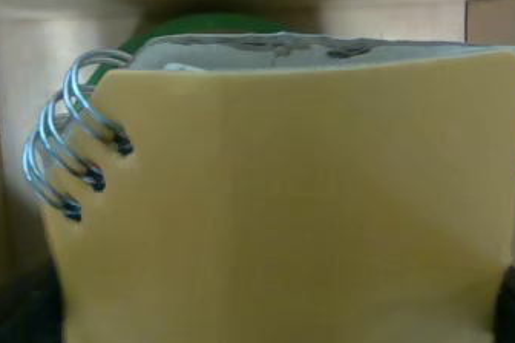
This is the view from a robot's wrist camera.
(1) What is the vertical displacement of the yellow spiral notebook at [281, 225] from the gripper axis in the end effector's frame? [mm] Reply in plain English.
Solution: In the eye-in-hand camera, the up/down gap between the gripper's aim and the yellow spiral notebook at [281, 225] is 26 millimeters up.
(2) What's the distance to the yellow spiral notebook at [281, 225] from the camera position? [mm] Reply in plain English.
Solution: The distance between the lens and the yellow spiral notebook at [281, 225] is 69 millimeters.
